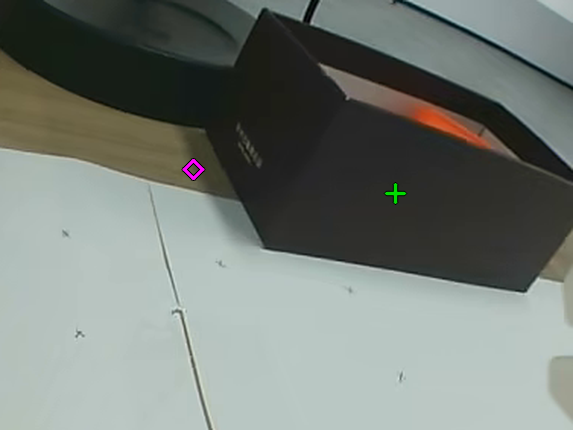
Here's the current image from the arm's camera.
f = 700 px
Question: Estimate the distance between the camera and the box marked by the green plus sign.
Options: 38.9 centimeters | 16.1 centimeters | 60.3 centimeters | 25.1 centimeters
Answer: 25.1 centimeters

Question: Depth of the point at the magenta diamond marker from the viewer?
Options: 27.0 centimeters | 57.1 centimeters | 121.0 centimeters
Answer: 27.0 centimeters

